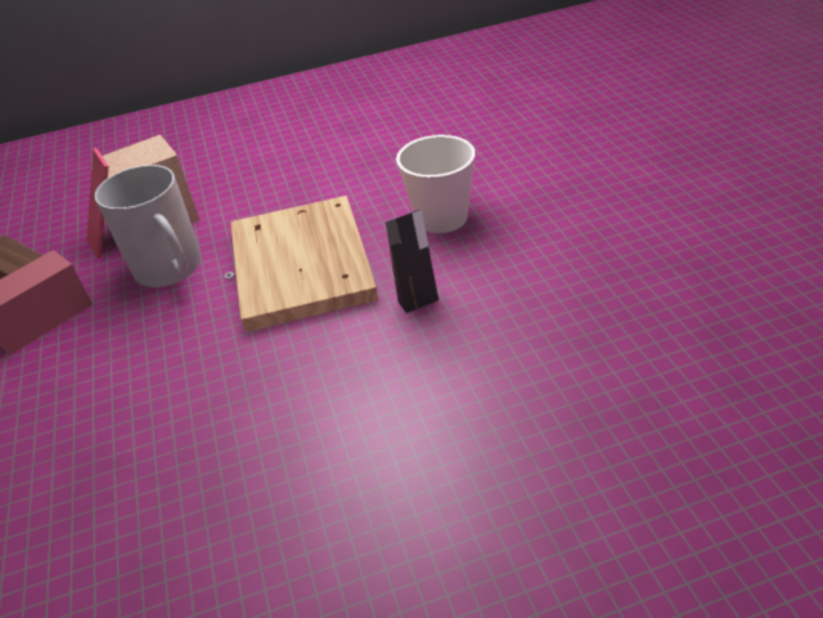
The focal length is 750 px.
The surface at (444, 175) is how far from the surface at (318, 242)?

17.1 centimeters.

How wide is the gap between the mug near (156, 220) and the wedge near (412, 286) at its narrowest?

23.8 centimeters.

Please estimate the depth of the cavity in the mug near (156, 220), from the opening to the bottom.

10.9 centimeters.

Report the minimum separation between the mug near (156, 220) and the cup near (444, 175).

25.4 centimeters.

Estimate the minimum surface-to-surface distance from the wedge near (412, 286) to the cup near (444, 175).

9.1 centimeters.

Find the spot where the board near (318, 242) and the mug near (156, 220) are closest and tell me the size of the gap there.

4.3 centimeters.

